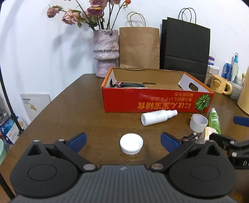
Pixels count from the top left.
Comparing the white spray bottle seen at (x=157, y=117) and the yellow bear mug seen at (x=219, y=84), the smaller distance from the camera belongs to the white spray bottle.
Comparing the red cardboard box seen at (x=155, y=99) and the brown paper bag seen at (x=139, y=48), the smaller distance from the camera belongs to the red cardboard box.
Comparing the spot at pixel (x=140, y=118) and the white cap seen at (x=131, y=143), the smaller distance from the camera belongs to the white cap seen at (x=131, y=143).
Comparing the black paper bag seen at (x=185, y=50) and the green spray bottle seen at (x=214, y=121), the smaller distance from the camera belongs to the green spray bottle.
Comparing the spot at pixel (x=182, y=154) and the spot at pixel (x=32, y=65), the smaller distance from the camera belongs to the spot at pixel (x=182, y=154).
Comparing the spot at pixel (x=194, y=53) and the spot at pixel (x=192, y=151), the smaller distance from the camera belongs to the spot at pixel (x=192, y=151).
